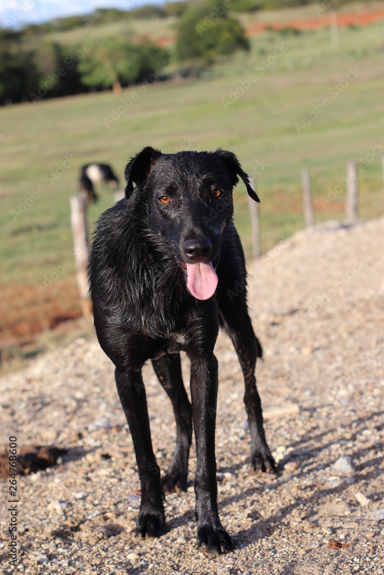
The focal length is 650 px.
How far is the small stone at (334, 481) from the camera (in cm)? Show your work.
Opposite edges: (326, 482), (342, 482)
Real size: about 9.4 cm
Apparent size = 342 - 326 = 16 px
Distance from the camera = focal length * real size / apparent size = 650 * 9.4 / 16 = 381.9 cm
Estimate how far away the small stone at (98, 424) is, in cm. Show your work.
Opposite edges: (87, 427), (110, 424)
Real size: about 18.4 cm
Apparent size = sqrt((110 - 87)^2 + (427 - 424)^2) = 23 px
Distance from the camera = focal length * real size / apparent size = 650 * 18.4 / 23 = 520.0 cm
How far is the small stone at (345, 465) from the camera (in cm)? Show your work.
Opposite edges: (332, 467), (354, 467)
Real size: about 13.4 cm
Apparent size = 354 - 332 = 22 px
Distance from the camera = focal length * real size / apparent size = 650 * 13.4 / 22 = 395.9 cm
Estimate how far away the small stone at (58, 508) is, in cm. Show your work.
Opposite edges: (47, 506), (66, 506)
Real size: about 11.7 cm
Apparent size = 66 - 47 = 19 px
Distance from the camera = focal length * real size / apparent size = 650 * 11.7 / 19 = 400.3 cm
